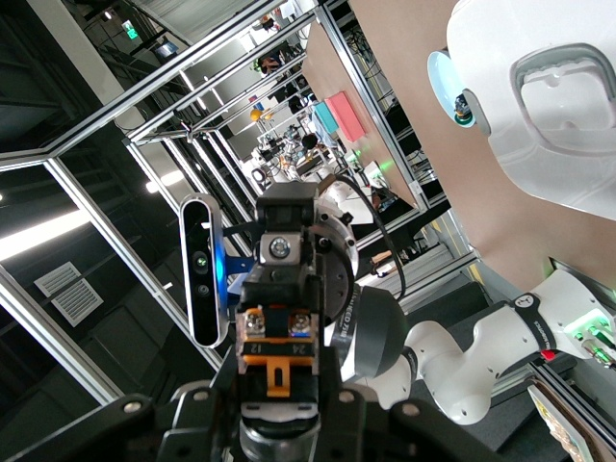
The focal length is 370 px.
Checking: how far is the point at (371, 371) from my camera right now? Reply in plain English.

Around 15.7 in.

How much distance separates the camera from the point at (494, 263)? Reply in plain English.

Maybe 53.0 in.

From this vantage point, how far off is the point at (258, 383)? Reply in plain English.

That's 5.1 in.

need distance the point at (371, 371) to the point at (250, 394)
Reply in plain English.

Somewhere around 11.7 in.

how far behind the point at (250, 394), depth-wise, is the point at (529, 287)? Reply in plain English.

39.5 in more distance.

